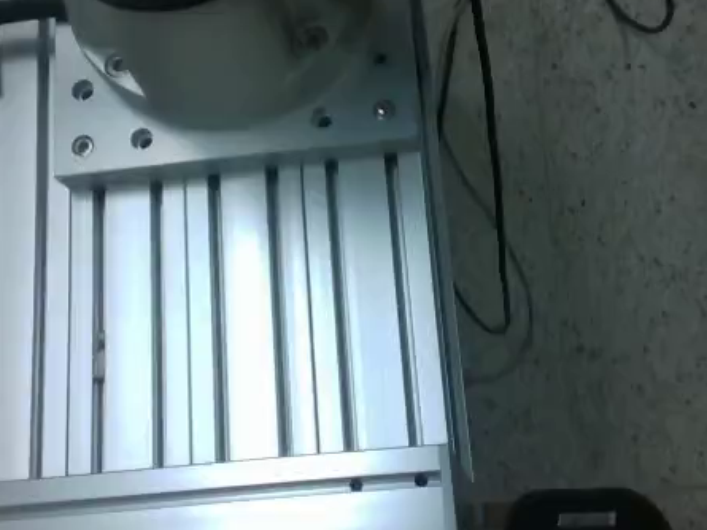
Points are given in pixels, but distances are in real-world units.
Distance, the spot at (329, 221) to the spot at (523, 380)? 792 millimeters.
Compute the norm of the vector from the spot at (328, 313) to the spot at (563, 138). 893 millimeters.
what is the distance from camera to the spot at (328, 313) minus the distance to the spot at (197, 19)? 67 millimeters.
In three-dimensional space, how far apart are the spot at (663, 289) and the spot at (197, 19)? 947 millimeters.
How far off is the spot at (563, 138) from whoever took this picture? 1285 millimeters.
